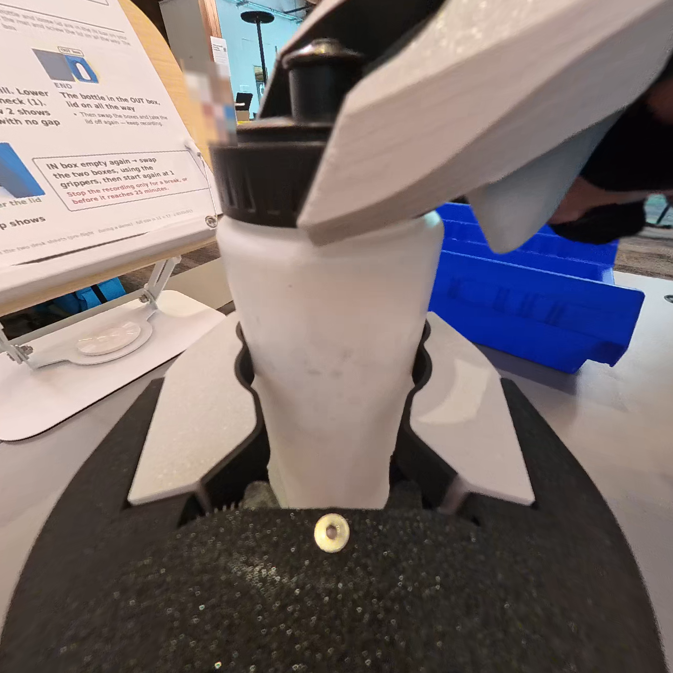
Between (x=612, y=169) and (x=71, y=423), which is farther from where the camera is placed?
(x=71, y=423)

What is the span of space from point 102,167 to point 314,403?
0.924 ft

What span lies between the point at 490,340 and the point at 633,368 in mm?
140

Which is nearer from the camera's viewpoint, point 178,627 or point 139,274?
point 178,627

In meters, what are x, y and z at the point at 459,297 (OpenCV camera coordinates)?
(0.132, -0.042, 0.302)

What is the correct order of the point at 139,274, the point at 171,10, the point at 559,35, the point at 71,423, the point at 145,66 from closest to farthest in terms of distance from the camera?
the point at 559,35 < the point at 71,423 < the point at 145,66 < the point at 139,274 < the point at 171,10

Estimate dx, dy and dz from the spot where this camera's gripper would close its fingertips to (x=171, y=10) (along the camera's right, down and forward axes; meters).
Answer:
(-2.772, -5.468, 4.604)

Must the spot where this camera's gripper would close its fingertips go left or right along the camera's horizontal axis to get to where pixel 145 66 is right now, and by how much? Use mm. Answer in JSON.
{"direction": "left", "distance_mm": 180}

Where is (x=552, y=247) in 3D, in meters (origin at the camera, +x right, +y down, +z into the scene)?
(0.300, -0.124, 0.393)

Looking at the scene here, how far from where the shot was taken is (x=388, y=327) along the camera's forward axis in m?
0.082

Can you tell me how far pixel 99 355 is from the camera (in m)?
0.309

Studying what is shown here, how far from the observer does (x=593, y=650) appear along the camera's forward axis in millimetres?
38

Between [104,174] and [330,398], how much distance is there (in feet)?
0.921

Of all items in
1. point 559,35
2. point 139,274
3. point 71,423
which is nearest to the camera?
point 559,35

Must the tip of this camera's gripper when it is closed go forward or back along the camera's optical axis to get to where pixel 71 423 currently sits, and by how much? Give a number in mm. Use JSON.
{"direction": "forward", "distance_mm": 105}

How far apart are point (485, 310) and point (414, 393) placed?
252 mm

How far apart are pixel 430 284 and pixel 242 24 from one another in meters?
7.472

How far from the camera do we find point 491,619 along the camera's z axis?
4.0 centimetres

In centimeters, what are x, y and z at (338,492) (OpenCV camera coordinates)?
(0.1, 6.9, 12.5)

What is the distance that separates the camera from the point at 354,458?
113 mm

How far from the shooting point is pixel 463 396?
81mm

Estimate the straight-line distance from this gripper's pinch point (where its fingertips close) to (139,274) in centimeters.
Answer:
243.6

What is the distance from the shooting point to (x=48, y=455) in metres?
0.225

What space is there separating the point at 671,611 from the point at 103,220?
439 mm

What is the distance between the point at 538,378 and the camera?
28.3 centimetres

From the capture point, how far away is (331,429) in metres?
0.102

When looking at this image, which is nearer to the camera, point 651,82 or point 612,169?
point 651,82
